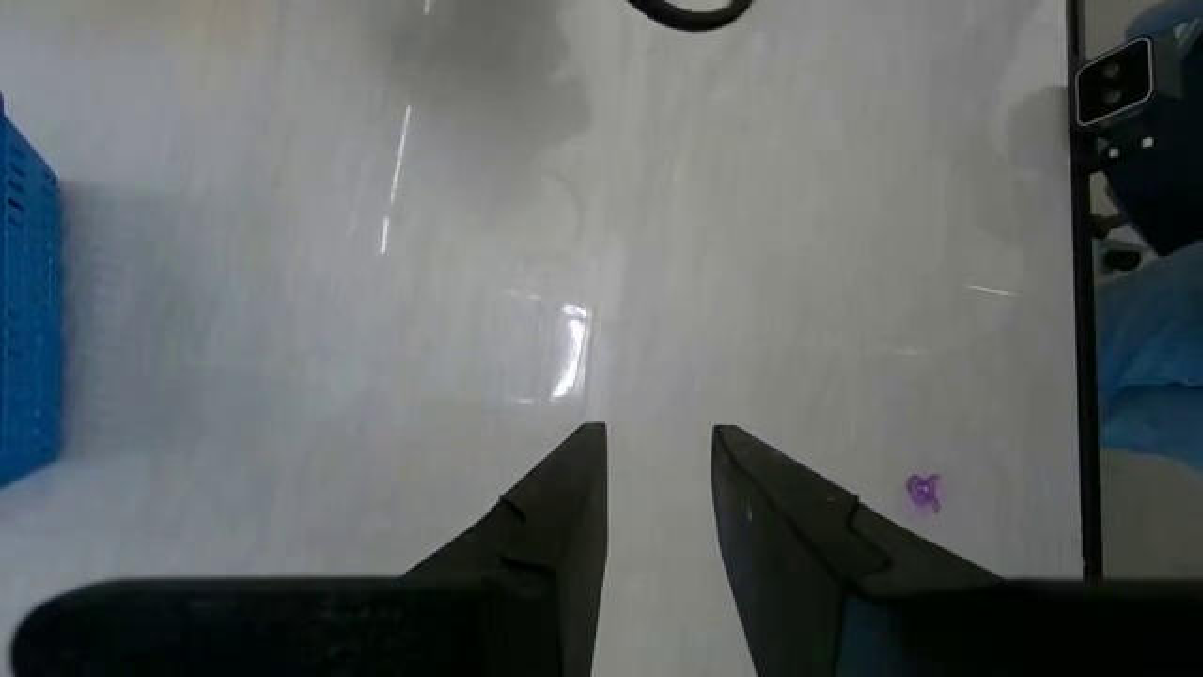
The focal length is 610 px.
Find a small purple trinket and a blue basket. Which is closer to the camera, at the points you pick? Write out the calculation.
Small purple trinket: pixel (921, 488), depth ≈ 34.9 cm
Blue basket: pixel (31, 213), depth ≈ 23.4 cm
Depths: 23.4 < 34.9
Answer: blue basket
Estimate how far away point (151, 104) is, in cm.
27.7
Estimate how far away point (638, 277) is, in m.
0.32
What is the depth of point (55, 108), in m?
0.27
